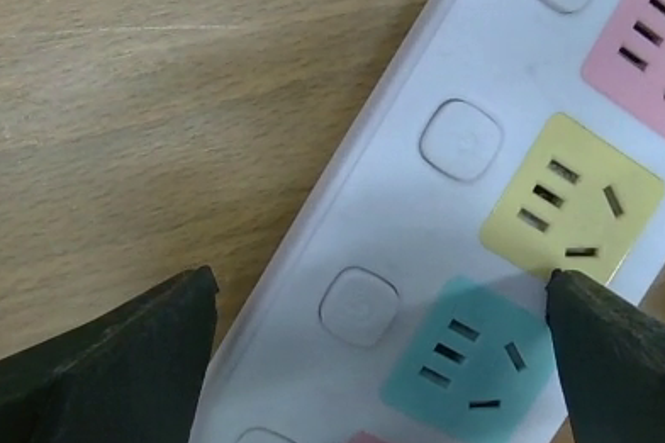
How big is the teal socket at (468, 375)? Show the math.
Real size ≈ 3.3 cm
Edges: (439, 428), (510, 303)
Apparent size = √((510 - 439)² + (428 - 303)²) = 144 px
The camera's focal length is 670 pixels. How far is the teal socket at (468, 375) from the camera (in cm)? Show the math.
Depth = focal length · real size / apparent size = 670 · 3.3 / 144 = 15.4 cm
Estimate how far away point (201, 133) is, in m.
0.159
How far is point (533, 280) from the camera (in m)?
0.149
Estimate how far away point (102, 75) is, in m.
0.153
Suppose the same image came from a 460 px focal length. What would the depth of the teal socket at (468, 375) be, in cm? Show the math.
Depth = focal length · real size / apparent size = 460 · 3.3 / 144 = 10.5 cm
